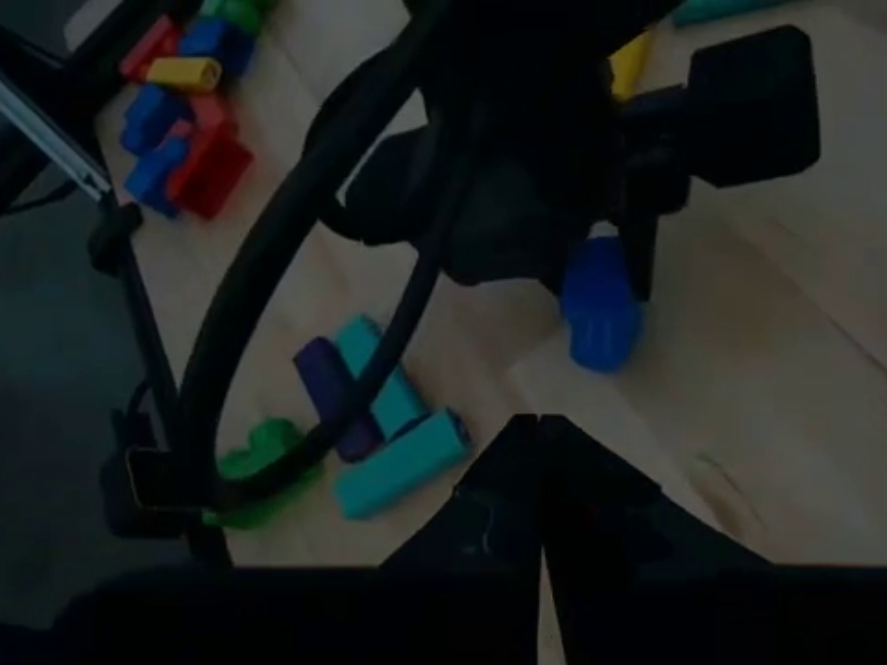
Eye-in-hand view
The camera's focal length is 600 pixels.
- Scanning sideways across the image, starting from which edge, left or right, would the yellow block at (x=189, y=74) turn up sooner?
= left
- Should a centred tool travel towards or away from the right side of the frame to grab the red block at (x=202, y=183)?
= away from
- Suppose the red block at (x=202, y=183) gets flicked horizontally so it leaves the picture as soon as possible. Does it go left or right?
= left
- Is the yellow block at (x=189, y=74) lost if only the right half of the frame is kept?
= yes
